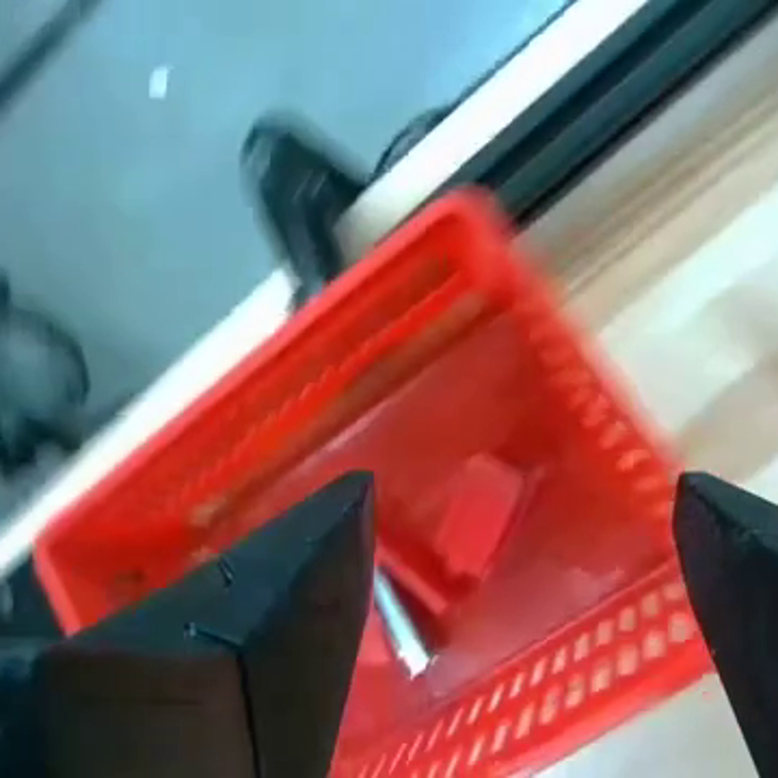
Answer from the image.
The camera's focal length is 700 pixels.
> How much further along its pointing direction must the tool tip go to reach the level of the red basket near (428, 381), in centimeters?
10.7 centimeters
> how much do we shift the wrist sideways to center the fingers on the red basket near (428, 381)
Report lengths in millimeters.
22 millimeters left
